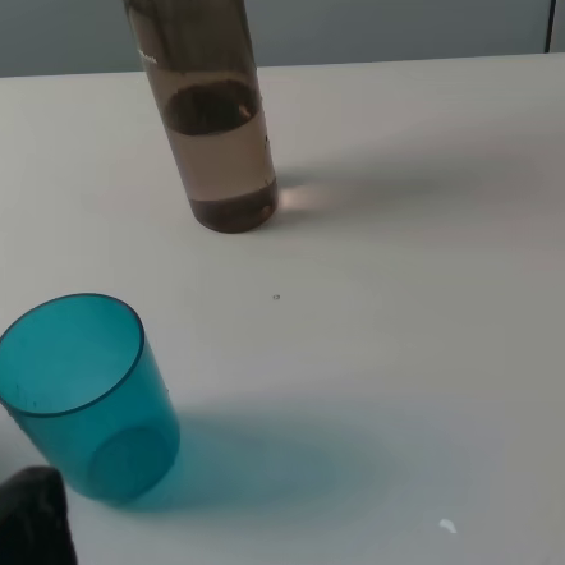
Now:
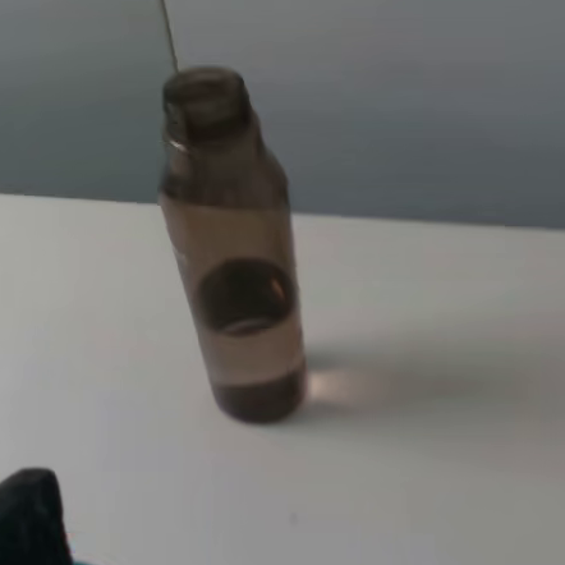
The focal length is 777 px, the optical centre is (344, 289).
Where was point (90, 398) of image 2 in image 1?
[80, 230]
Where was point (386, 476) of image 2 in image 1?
[357, 262]
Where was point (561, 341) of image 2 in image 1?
[505, 142]
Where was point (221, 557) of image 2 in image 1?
[217, 337]
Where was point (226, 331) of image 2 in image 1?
[197, 136]
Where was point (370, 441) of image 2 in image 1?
[339, 238]
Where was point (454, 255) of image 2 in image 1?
[402, 83]
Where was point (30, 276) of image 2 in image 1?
[9, 140]
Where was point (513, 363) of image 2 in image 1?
[463, 163]
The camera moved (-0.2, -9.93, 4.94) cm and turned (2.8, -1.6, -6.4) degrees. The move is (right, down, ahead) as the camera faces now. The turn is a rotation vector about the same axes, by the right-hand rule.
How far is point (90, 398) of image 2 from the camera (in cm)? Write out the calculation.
In image 1: (80, 230)
Lens distortion: small
Corrected for the turn = (80, 230) rotated by (-2.8, 1.6, 6.4) degrees = (111, 241)
Disparity in y = 241 − 398 = -157 px
Pixels from centre = 241 − 289 = -48 px
Depth = (focal length × move down − pixels from centre × move ahead) ÷ disparity = (777 × (-9.93) − (-48) × 4.94) ÷ (-157) = (-7715.61 − (-237.12)) ÷ (-157) = -7478.49 ÷ (-157) = 47.6 cm
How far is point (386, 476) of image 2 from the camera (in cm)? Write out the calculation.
In image 1: (357, 262)
Lens distortion: small
Corrected for the turn = (357, 262) rotated by (-2.8, 1.6, 6.4) degrees = (379, 303)
Disparity in y = 303 − 476 = -173 px
Pixels from centre = 303 − 289 = 14 px
Depth = (focal length × move down − pixels from centre × move ahead) ÷ disparity = (777 × (-9.93) − 14 × 4.94) ÷ (-173) = (-7715.61 − 69.16) ÷ (-173) = -7784.77 ÷ (-173) = 45.0 cm
